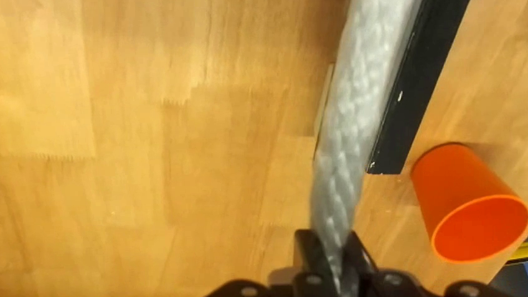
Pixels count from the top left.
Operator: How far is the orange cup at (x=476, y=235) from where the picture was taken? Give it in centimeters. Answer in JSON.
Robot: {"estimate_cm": 38.7}
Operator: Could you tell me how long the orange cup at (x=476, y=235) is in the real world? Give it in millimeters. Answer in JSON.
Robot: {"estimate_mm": 103}
